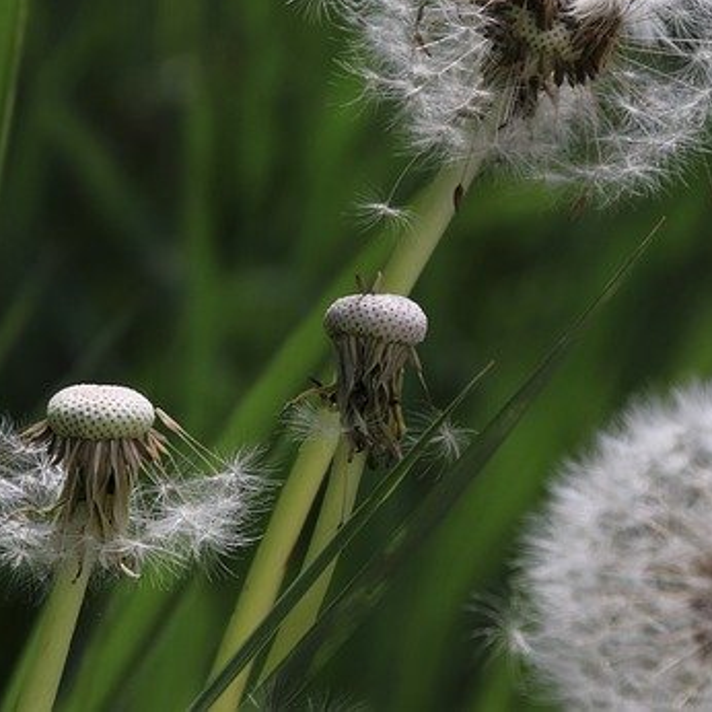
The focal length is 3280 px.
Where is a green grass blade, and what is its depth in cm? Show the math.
Location: (447, 484)
Edges: (270, 673), (661, 225)
Size in pixels = sqrt((661 - 270)^2 + (673 - 225)^2) = 595 px
True size ≈ 5.6 cm
Depth = focal length * true size / size in pixels = 3280 * 5.6 / 595 = 30.9 cm
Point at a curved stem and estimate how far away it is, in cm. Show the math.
Location: (322, 451)
Edges: (219, 710), (466, 159)
Size in pixels = sqrt((466 - 219)^2 + (710 - 159)^2) = 604 px
True size ≈ 6.2 cm
Depth = focal length * true size / size in pixels = 3280 * 6.2 / 604 = 33.7 cm
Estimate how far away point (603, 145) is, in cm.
37.3
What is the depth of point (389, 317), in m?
0.327
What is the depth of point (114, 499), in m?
0.316
